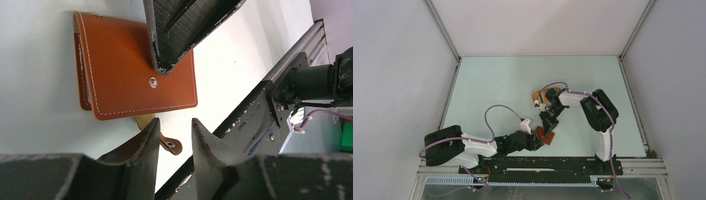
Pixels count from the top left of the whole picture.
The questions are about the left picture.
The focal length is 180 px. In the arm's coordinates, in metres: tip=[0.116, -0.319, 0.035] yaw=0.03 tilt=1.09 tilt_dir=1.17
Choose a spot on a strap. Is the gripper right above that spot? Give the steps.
Strap: at (170, 145)
Going straight down, the gripper lands at: (157, 120)
Error right in the image: about -0.004 m
Error up in the image: about -0.019 m
Image right, in the arm's axes = (cos(yaw), sin(yaw)) = (cos(0.03), sin(0.03)) = (1.000, 0.030)
Image up, in the arm's axes = (-sin(yaw), cos(yaw)) = (-0.030, 1.000)
Move = error right * image right + error up * image up = -0.004 * (1.000, 0.030) + (-0.019) * (-0.030, 1.000) = (-0.003, -0.019) m
Target = tip + move = (0.116, -0.319) + (-0.003, -0.019) = (0.113, -0.338) m
Length of the move = sqrt((-0.003)^2 + (-0.019)^2) = 0.019 m
Lined up (within 0.02 m)? 0.019 < 0.02, so yes
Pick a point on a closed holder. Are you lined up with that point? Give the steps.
Closed holder: at (125, 62)
Going straight down, the gripper lands at: (157, 120)
Error right in the image: about -0.041 m
Error up in the image: about 0.045 m
Image right, in the arm's axes = (cos(yaw), sin(yaw)) = (cos(0.03), sin(0.03)) = (1.000, 0.030)
Image up, in the arm's axes = (-sin(yaw), cos(yaw)) = (-0.030, 1.000)
Move = error right * image right + error up * image up = -0.041 * (1.000, 0.030) + 0.045 * (-0.030, 1.000) = (-0.042, 0.044) m
Target = tip + move = (0.116, -0.319) + (-0.042, 0.044) = (0.074, -0.275) m
Length of the move = sqrt((-0.042)^2 + 0.044^2) = 0.061 m
Lined up (within 0.02 m)? 0.061 >= 0.02, so no
